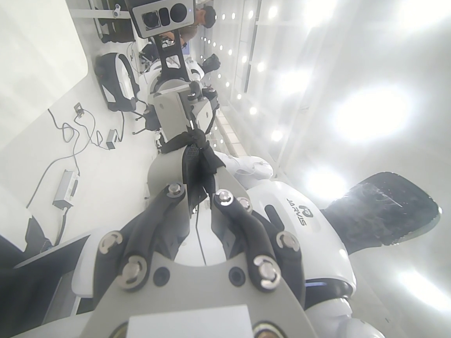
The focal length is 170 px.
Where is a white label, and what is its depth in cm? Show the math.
Position in the image: (220, 333)
Edge pixels: (127, 332), (252, 332)
Size in pixels = 252 - 127 = 125 px
Physical size ≈ 3.6 cm
Depth = focal length · physical size / size in pixels = 170 · 3.6 / 125 = 4.9 cm
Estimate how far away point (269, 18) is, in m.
5.071
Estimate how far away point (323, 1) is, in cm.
370.4
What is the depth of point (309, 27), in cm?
403.2
